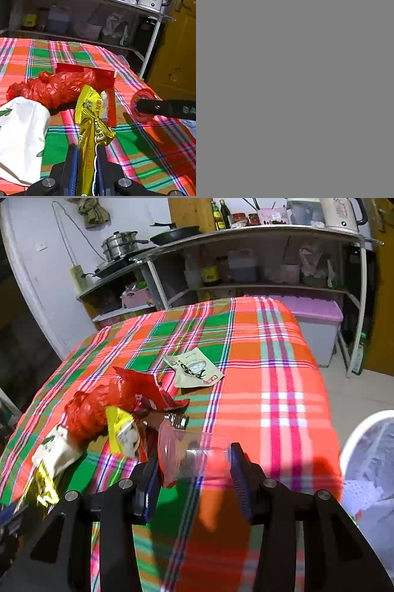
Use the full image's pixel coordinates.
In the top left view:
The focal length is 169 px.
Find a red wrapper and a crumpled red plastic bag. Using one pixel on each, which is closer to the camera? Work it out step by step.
Red wrapper: pixel (87, 71), depth: about 23.5 cm
Crumpled red plastic bag: pixel (51, 86), depth: about 20.8 cm
Compare the depths: 20.8 < 23.5
Answer: crumpled red plastic bag
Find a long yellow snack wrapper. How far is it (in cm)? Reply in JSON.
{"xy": [89, 133], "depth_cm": 12.5}
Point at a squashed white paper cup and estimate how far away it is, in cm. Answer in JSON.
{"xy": [10, 136], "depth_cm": 15.3}
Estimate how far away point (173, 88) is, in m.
1.285
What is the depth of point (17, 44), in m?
0.421
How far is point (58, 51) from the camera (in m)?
0.452
